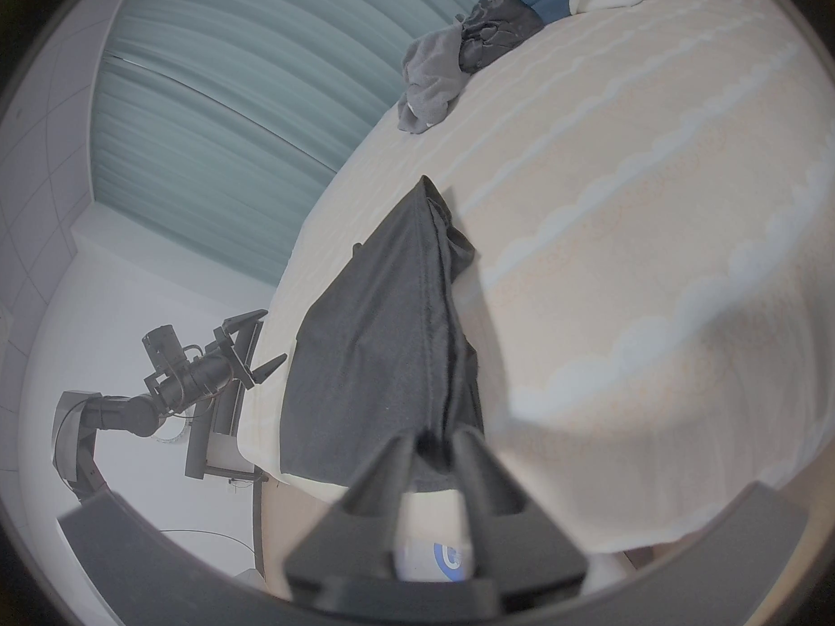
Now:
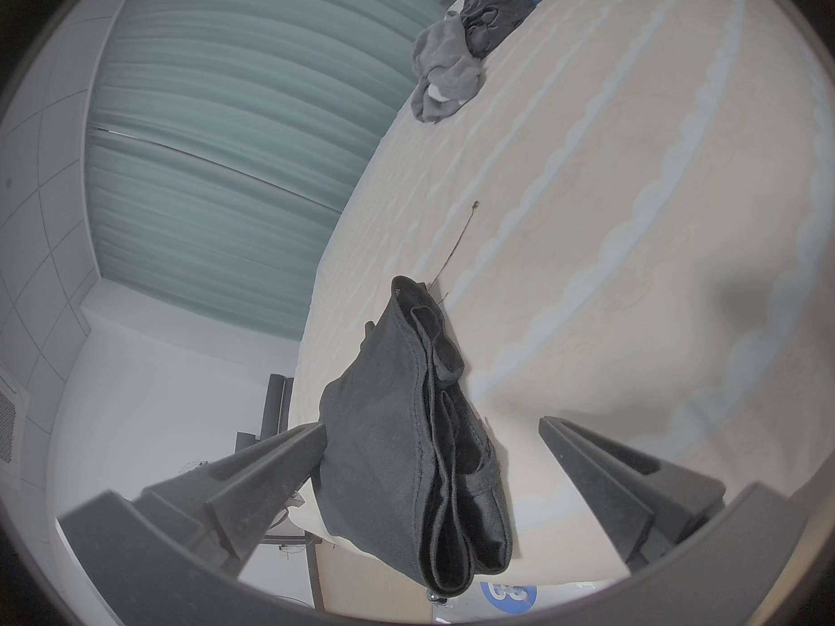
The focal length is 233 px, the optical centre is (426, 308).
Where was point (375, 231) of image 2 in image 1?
[341, 221]
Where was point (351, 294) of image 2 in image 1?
[312, 272]
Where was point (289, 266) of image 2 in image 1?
[278, 214]
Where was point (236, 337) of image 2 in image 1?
[217, 275]
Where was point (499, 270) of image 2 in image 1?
hidden
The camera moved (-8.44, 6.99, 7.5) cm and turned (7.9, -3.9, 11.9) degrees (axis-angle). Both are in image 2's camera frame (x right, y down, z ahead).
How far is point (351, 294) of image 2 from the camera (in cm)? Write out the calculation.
Same point in image 1: (312, 272)
Lens distortion: small
Corrected for the turn = (312, 272) rotated by (-7.9, 3.9, -11.9) degrees = (330, 327)
Disparity in y = 327 - 294 = 33 px
Pixels from centre = 327 - 308 = 19 px
Depth = (focal length × move down - pixels from centre × move ahead) / disparity = (233 × 6.99 - 19 × 7.5) / 33 = (1628.67 - 142.5) / 33 = 1486.17 / 33 = 45.0 cm
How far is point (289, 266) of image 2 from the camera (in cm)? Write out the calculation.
Same point in image 1: (278, 214)
Lens distortion: too large to triangulate
Estimated depth ≈ 177.7 cm
